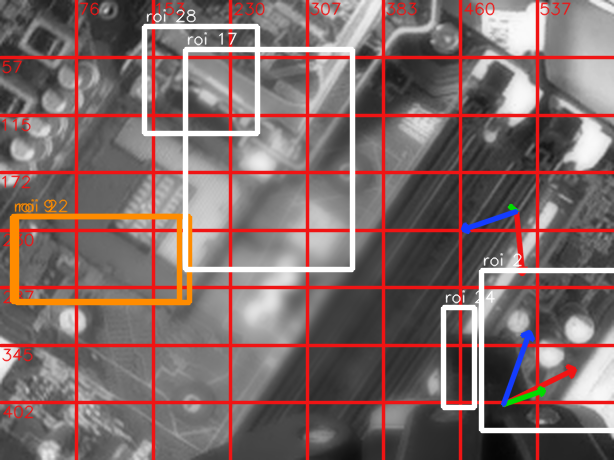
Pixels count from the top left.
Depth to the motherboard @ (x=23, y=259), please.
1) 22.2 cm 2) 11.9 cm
1)
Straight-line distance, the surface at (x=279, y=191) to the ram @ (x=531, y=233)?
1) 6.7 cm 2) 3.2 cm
1)
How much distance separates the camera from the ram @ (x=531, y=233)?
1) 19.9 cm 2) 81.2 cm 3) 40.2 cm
1)
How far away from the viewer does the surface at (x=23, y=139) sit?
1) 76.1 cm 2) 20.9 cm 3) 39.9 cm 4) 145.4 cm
2)
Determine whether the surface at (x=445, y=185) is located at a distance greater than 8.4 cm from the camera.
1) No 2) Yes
2)
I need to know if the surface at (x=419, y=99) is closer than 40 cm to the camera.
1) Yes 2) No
1)
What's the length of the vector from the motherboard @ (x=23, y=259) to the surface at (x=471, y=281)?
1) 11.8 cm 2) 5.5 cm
1)
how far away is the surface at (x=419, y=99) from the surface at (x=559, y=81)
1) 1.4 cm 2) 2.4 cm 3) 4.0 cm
3)
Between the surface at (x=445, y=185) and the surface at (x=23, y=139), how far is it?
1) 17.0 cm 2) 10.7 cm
2)
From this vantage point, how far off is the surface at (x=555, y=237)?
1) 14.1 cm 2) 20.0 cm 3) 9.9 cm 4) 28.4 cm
2)
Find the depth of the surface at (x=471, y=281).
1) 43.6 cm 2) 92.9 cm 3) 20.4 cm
3)
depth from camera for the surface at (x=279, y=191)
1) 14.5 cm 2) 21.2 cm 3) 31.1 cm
2)
